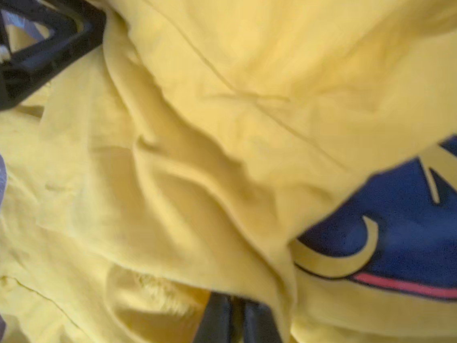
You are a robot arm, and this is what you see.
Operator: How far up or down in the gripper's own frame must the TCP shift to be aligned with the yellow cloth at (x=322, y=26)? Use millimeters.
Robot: Up 76 mm
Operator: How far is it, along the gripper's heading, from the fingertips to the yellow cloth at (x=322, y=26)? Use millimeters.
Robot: ~38 mm
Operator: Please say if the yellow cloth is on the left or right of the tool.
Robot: Right
